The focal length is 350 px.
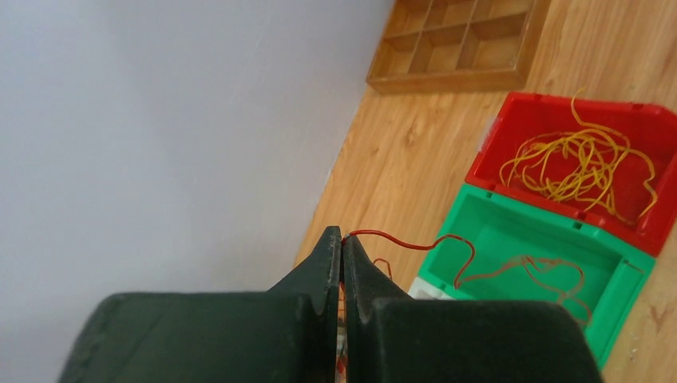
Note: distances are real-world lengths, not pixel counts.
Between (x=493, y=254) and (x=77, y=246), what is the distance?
0.52 metres

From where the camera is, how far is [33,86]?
36.3 centimetres

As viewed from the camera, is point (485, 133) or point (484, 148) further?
point (485, 133)

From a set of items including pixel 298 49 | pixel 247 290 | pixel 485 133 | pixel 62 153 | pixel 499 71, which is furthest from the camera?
pixel 247 290

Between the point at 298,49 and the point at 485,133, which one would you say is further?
the point at 298,49

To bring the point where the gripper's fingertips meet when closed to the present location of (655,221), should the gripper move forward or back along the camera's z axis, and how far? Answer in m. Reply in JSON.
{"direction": "forward", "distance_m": 0.157}

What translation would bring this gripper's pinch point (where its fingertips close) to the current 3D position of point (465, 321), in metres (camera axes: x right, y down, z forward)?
(0.012, -0.006, -0.116)

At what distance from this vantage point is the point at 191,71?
46.4 cm

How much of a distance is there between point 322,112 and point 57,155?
1.266ft

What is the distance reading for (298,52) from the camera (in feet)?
1.86

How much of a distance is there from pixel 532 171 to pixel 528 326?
43.4cm

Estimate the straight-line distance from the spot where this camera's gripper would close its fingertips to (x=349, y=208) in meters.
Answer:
0.46

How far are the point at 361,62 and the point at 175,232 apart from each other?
444 mm

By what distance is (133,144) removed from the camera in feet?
1.44

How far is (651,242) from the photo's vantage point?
304mm

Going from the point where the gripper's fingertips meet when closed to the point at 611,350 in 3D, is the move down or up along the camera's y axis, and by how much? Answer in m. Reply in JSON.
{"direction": "down", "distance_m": 0.122}

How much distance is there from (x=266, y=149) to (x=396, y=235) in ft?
0.83

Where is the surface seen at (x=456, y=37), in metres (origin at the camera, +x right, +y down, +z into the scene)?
(0.180, -0.253, 0.551)

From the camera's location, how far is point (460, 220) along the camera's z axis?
0.40 m

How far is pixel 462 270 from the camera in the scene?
1.449 ft

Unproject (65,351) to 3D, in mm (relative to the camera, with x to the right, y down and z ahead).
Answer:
(-359, 202, 439)

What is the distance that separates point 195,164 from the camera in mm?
498

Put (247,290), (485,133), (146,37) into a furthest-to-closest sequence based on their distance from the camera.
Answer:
(247,290) → (485,133) → (146,37)

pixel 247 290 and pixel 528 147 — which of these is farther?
pixel 247 290

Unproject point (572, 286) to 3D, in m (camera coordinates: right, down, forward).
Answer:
(0.243, 0.098, 0.364)

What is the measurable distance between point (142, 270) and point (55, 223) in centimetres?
12.1

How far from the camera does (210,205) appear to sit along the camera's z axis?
526 mm
